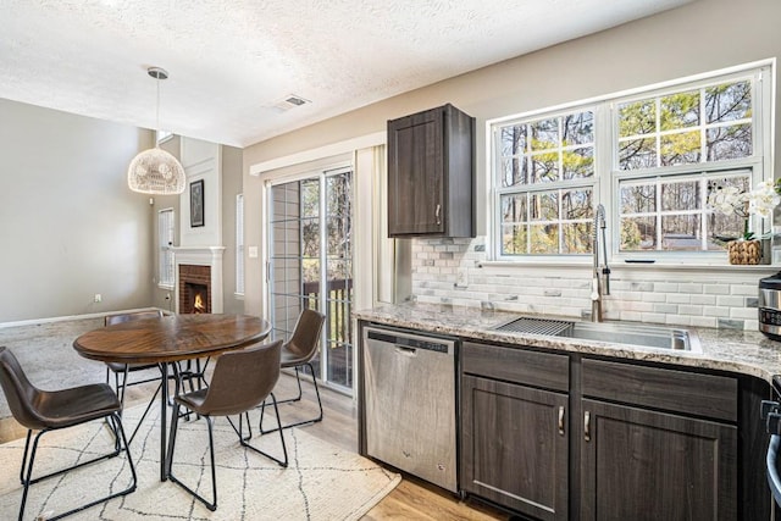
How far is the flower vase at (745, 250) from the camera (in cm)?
186.6
